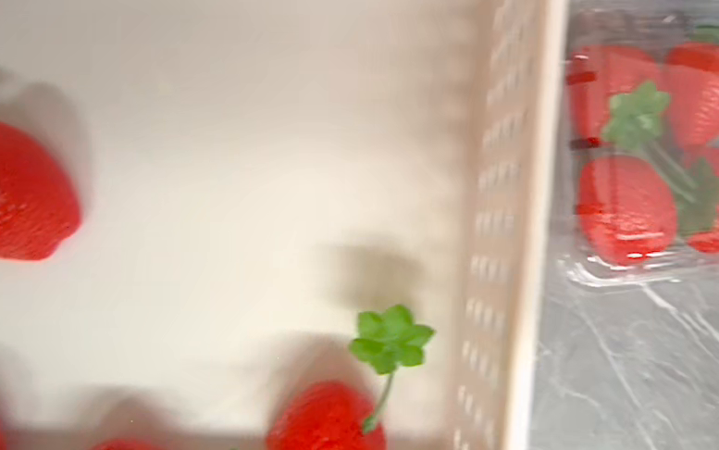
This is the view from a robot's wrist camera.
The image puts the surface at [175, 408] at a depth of 24.7 cm.
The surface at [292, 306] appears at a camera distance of 24.7 cm.
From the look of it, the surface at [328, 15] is 25.1 cm from the camera.
